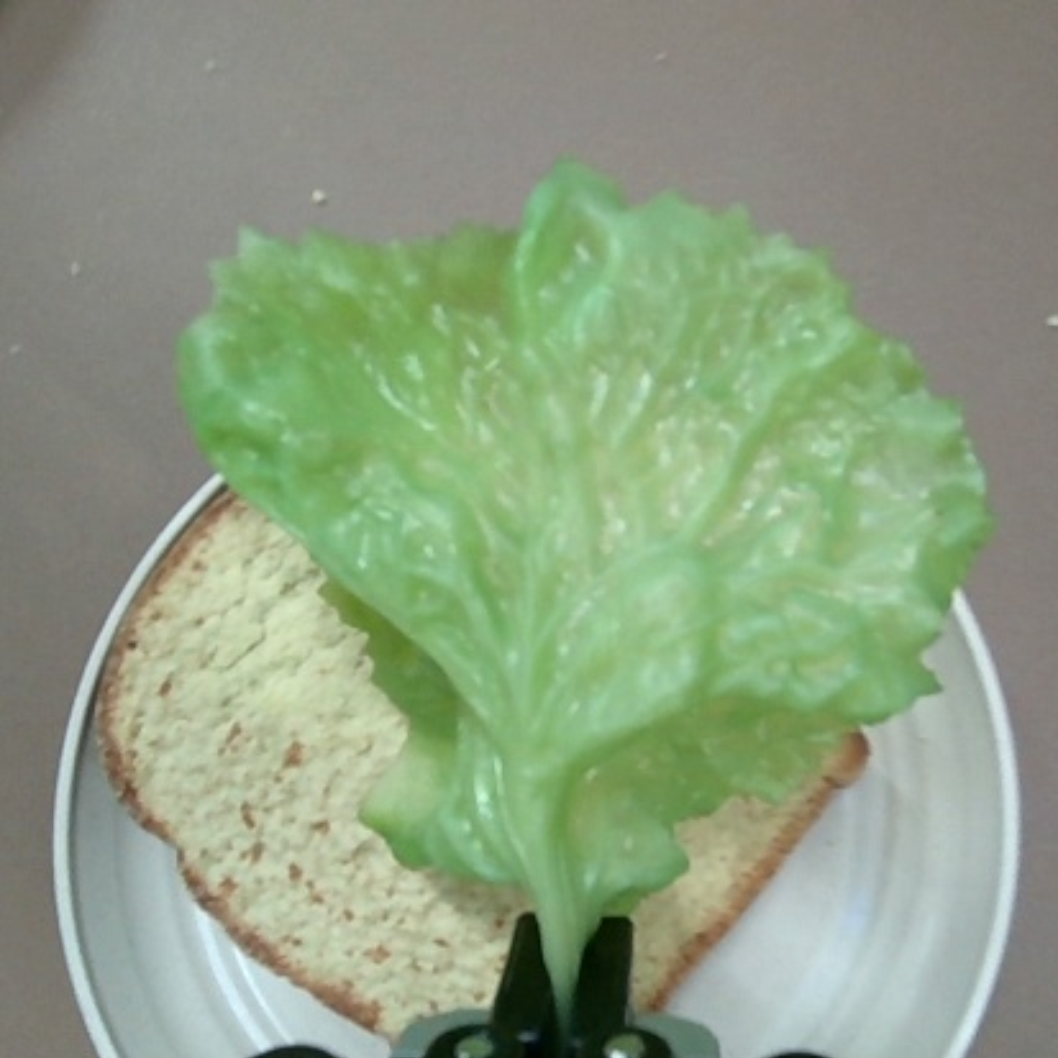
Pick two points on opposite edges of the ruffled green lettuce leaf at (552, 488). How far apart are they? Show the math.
Physical span ≈ 10.5 cm
Opposite edges: (334, 235), (803, 778)
Span in pixels = √((803 − 334)² + (778 − 235)²) = 718 px
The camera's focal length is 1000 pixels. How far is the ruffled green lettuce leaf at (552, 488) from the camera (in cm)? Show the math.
Depth = focal length × physical span ÷ span in pixels = 1000 × 10.5 ÷ 718 = 14.6 cm
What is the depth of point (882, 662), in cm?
14.3
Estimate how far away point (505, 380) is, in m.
0.135
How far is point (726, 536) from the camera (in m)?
0.138
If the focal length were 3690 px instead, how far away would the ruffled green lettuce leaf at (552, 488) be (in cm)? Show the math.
Depth = focal length × physical span ÷ span in pixels = 3690 × 10.5 ÷ 718 = 54.0 cm
